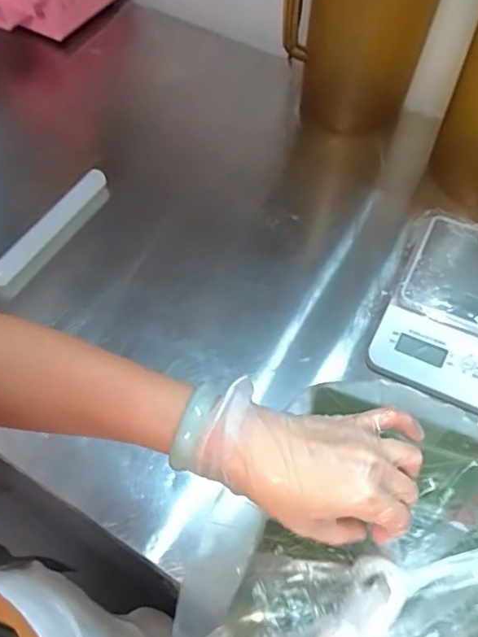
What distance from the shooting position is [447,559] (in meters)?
0.368

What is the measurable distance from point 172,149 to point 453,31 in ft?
1.612

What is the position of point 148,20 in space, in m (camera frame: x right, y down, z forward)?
(-0.172, -0.549, 1.089)

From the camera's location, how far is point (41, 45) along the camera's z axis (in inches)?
40.13

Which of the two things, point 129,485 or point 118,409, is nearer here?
point 118,409

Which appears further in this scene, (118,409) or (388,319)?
(388,319)

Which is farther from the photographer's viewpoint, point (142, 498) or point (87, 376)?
point (142, 498)

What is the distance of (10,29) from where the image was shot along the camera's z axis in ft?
3.254

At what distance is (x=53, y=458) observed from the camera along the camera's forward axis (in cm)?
59.4

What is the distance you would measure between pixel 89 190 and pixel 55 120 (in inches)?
11.67

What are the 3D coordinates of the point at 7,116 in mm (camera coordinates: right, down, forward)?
(-404, -346, 982)

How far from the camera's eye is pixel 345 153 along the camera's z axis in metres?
0.913

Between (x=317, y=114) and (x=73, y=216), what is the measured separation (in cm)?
40.6

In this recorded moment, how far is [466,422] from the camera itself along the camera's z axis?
0.473 metres

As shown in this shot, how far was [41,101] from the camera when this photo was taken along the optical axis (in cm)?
100.6

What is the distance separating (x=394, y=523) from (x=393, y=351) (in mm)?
340

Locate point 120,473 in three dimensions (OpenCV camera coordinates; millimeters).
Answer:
(-129, 169, 569)

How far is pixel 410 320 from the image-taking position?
2.134 ft

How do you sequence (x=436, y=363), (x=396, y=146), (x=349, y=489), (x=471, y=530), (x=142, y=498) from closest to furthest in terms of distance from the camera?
1. (x=349, y=489)
2. (x=471, y=530)
3. (x=142, y=498)
4. (x=436, y=363)
5. (x=396, y=146)

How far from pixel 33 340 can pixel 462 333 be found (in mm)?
485

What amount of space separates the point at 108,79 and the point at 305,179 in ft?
1.385

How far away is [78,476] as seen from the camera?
0.570 metres

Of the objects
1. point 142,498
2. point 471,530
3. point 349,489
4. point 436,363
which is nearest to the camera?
point 349,489
